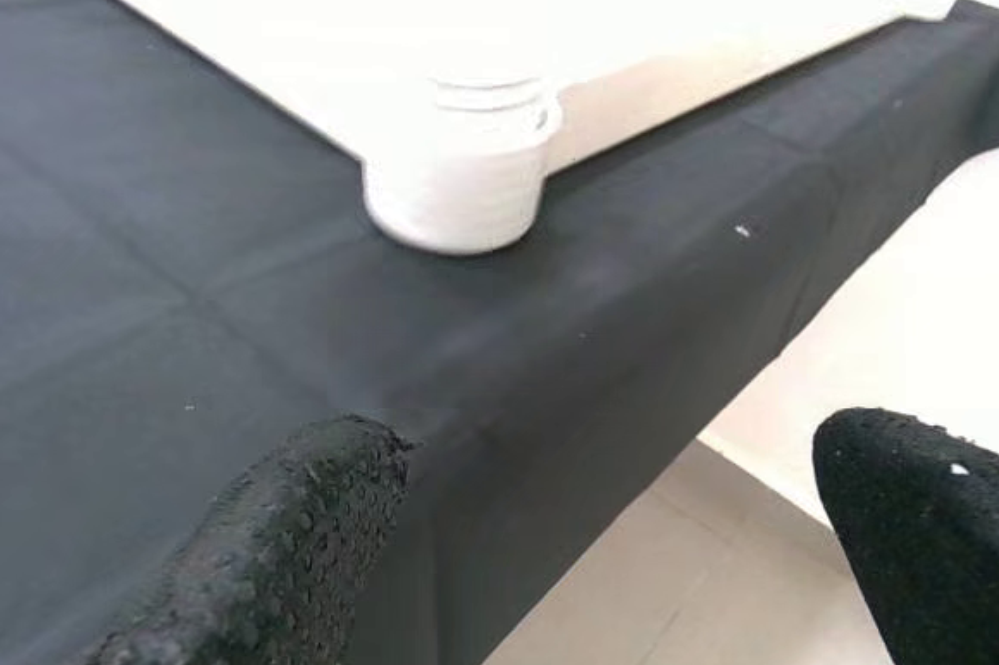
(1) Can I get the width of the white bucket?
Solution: 1.9 in
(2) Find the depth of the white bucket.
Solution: 7.8 in
